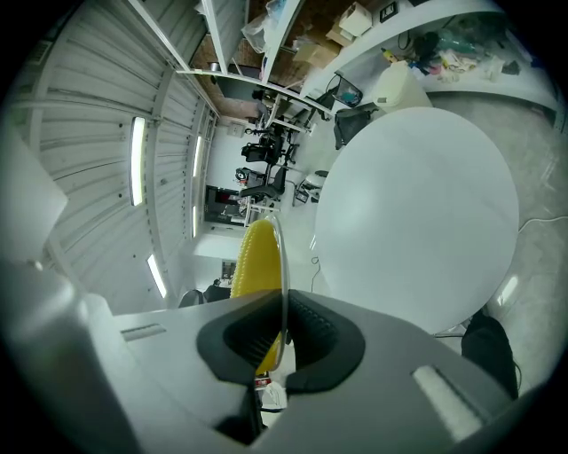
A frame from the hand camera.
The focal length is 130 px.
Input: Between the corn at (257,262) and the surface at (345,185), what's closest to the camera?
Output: The corn at (257,262)
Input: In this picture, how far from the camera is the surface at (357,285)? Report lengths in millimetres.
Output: About 270 mm
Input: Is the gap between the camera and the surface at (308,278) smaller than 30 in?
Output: No
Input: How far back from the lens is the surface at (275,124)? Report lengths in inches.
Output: About 102.7 in
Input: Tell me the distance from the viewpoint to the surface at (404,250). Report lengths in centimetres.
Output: About 19.1 cm
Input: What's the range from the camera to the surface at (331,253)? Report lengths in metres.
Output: About 0.371 m
